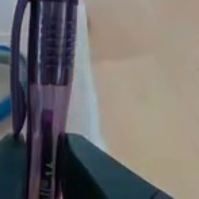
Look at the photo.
- What's the depth of the dark purple pen located at x=50, y=35 in this frame?
- That's 10.0cm.
- How much farther away does the surface at x=149, y=96 sit than the surface at x=22, y=183?
- by 15.9cm
- From the camera, how far is the surface at x=92, y=180?
- Looks like 8.0cm.
- Calculate the distance from the surface at x=149, y=96 to the dark purple pen located at x=50, y=35.
- 14.1cm or so.
- What's the distance from my viewpoint to the surface at x=125, y=134?
- Maybe 22.2cm.
